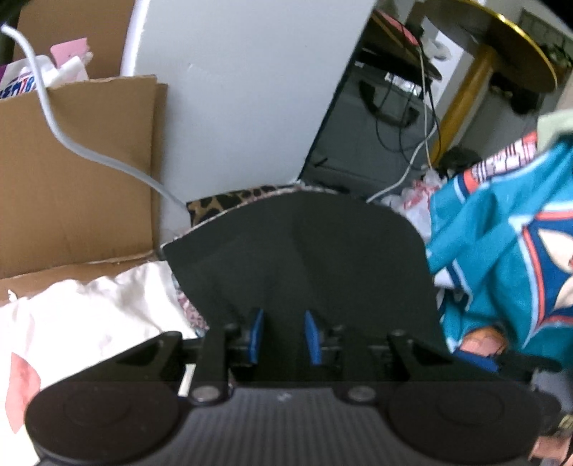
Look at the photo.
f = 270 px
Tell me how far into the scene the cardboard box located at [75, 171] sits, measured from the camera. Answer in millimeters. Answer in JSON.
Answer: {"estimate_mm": 175}
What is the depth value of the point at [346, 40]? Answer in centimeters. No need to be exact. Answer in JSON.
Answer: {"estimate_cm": 23}
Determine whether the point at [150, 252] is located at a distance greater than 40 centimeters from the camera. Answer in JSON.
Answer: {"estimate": false}
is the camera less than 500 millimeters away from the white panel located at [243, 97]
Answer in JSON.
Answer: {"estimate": true}
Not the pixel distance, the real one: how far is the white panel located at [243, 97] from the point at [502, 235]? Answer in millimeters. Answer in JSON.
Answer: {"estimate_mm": 303}
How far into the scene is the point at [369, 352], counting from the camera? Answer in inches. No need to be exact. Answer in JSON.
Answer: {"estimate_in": 3}
